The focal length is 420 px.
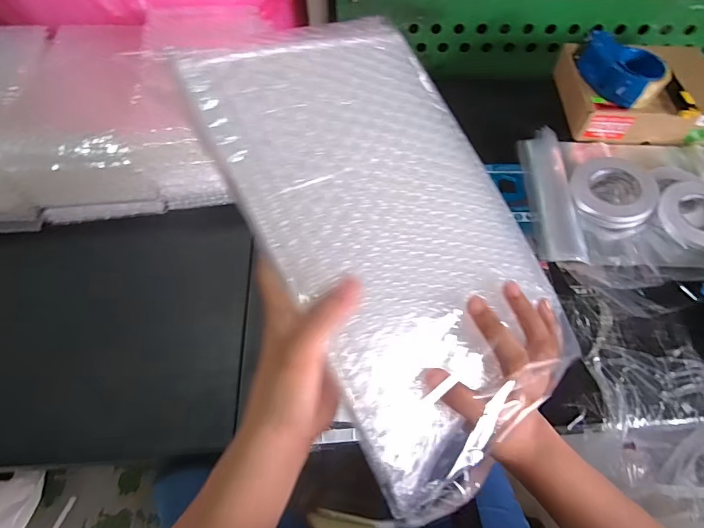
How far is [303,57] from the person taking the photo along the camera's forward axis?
284mm

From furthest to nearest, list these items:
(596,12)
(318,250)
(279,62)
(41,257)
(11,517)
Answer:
(11,517) > (596,12) > (41,257) > (279,62) > (318,250)

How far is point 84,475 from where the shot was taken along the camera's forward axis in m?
1.192

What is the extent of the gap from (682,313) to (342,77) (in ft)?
1.993

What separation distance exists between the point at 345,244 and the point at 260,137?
84 millimetres

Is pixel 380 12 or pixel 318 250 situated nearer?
pixel 318 250

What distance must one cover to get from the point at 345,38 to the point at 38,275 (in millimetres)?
737

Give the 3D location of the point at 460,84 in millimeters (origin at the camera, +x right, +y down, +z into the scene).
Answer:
(264, -434, 991)

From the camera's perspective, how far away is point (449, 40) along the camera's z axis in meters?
0.921

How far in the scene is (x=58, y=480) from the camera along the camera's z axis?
1.181 m

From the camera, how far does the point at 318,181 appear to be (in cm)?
26.3

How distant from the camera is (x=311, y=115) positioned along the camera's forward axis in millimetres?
274

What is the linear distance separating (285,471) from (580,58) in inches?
33.62

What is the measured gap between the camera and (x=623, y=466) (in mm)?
722

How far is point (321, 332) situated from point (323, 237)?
2.22 inches

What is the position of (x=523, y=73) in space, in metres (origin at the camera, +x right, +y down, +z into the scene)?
(0.399, -0.442, 0.945)

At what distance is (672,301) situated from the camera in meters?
0.596

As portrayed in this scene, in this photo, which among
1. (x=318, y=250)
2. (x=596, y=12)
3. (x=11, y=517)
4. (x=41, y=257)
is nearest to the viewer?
(x=318, y=250)

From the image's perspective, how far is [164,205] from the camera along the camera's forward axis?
0.709 metres

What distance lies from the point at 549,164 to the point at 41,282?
3.051ft

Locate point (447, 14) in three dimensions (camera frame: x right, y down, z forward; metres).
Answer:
(0.209, -0.540, 0.883)

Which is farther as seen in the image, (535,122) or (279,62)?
(535,122)

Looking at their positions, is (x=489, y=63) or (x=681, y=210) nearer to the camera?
(x=681, y=210)
